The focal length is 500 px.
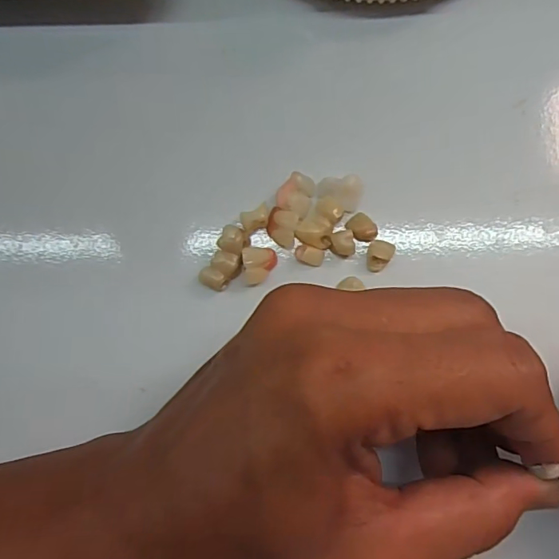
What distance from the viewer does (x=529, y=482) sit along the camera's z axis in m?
0.149

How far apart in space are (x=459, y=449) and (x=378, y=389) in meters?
0.074

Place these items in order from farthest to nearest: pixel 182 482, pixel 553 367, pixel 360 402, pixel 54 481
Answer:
pixel 553 367 → pixel 54 481 → pixel 182 482 → pixel 360 402

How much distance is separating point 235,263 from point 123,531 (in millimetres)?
100

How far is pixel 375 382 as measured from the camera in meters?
0.114

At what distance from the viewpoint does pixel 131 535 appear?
0.456 ft

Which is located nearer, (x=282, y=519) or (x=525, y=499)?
(x=282, y=519)

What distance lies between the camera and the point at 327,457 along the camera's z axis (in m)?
0.118

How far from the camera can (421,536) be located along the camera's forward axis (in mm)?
136

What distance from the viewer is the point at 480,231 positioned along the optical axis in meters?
0.200

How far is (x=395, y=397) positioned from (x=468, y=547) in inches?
2.39

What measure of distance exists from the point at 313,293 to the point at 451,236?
0.292 feet

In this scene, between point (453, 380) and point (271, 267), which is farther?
point (271, 267)

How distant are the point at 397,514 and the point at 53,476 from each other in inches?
4.27

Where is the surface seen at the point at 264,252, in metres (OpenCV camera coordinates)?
(-0.006, -0.011, 0.199)

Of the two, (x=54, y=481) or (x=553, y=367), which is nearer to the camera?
(x=54, y=481)

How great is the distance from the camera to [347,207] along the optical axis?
0.200 metres

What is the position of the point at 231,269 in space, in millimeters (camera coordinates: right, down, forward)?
(-19, -4, 197)

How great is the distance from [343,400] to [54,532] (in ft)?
0.320

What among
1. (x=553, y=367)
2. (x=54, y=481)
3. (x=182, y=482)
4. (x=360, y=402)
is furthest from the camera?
(x=553, y=367)

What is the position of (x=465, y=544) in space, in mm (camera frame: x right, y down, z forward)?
(52, 75, 140)

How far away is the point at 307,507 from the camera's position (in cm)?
11.9

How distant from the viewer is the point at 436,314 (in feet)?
0.469
